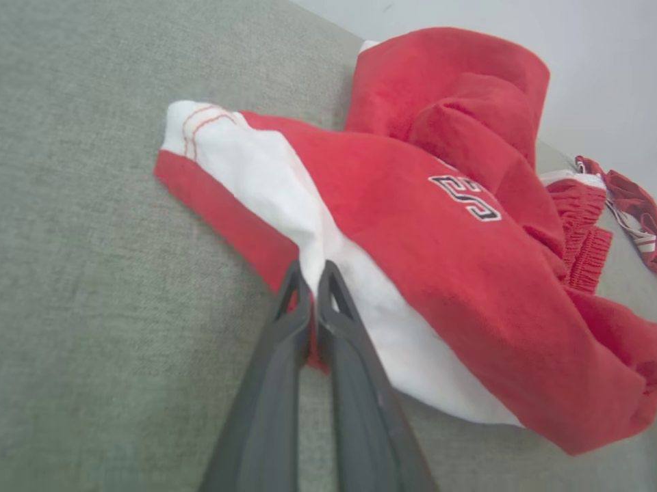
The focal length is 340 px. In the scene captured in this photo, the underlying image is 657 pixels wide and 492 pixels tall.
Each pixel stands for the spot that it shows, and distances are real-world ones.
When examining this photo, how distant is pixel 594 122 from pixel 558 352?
0.847m

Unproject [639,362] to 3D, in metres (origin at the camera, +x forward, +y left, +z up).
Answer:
(0.150, -0.138, -0.052)

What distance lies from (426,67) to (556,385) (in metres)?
0.172

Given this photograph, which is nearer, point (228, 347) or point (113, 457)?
point (113, 457)

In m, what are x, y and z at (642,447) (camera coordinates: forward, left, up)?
(0.230, -0.219, -0.141)

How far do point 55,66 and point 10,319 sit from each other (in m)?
0.110

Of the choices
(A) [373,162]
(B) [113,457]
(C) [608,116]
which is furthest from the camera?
(C) [608,116]

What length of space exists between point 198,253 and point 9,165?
2.76 inches

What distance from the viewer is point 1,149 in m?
0.104

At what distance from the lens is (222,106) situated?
168mm

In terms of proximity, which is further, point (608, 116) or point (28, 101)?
point (608, 116)

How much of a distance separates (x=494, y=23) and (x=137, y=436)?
27.49 inches

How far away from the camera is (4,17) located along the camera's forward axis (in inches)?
5.09

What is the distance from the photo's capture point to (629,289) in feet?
1.167

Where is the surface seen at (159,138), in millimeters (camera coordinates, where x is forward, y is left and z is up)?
(138, 73, 47)

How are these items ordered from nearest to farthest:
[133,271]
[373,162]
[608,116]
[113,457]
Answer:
1. [113,457]
2. [133,271]
3. [373,162]
4. [608,116]

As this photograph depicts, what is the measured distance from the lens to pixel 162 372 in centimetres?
10.0

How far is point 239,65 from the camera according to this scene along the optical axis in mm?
195

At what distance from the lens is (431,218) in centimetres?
12.2

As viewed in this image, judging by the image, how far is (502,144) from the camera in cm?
14.9

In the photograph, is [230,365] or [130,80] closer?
[230,365]

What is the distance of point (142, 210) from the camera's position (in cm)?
12.0

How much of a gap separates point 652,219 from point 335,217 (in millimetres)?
501
